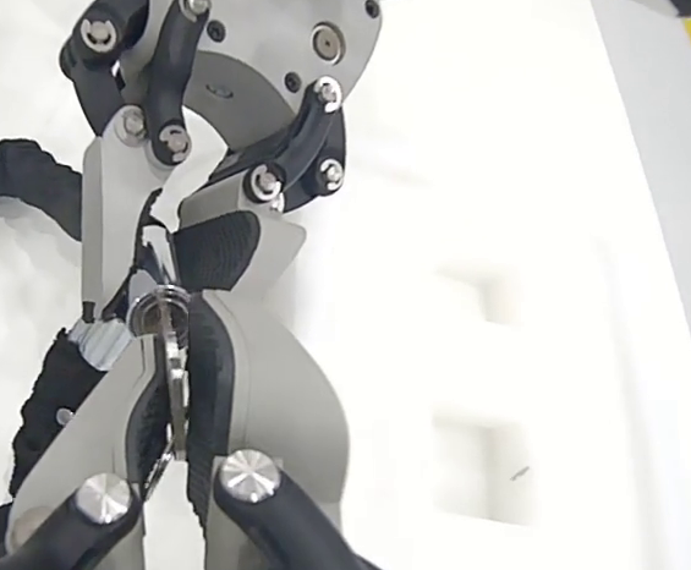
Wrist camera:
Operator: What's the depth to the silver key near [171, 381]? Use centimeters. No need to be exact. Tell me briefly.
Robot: 10 centimetres or so.
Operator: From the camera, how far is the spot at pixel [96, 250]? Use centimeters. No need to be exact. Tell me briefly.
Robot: Roughly 14 centimetres.
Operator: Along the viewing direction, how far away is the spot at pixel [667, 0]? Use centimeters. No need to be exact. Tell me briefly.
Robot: It's 12 centimetres away.
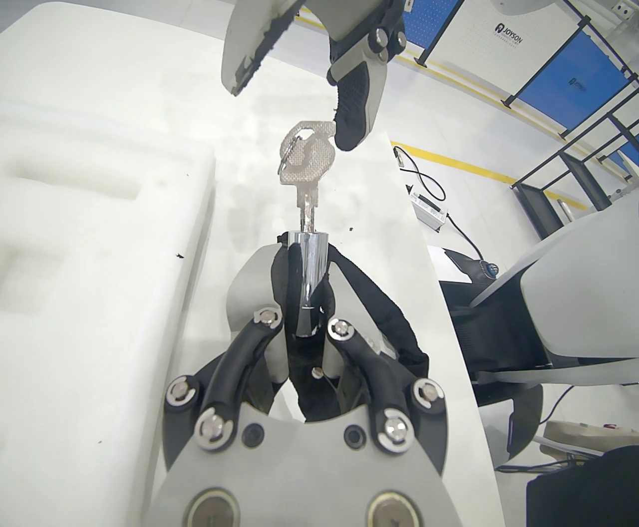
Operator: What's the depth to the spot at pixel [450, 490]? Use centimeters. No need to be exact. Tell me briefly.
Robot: 20 centimetres or so.
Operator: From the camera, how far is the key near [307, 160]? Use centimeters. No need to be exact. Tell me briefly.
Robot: Roughly 11 centimetres.
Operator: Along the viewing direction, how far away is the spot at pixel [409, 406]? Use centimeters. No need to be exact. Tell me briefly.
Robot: It's 7 centimetres away.
